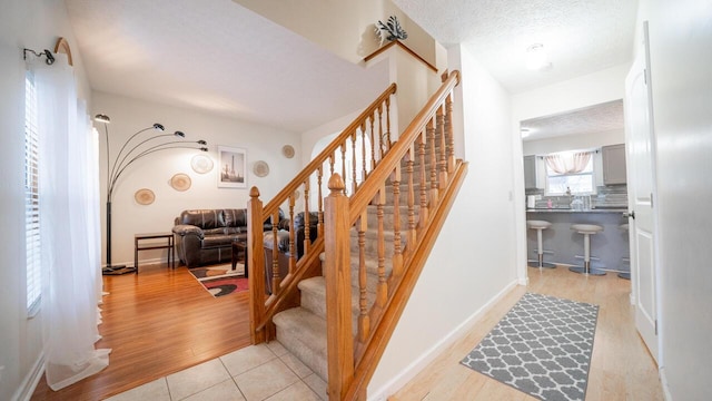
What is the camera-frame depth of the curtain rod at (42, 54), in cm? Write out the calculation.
Edge pixels: (22, 51), (55, 59)
Physical size across the view ≈ 21.1 cm
Apparent size = sqrt((55 - 22)^2 + (59 - 51)^2) = 34 px
Focal length ≈ 250 px
Distance from the camera = focal length * physical size / apparent size = 250 * 21.1 / 34 = 155.1 cm
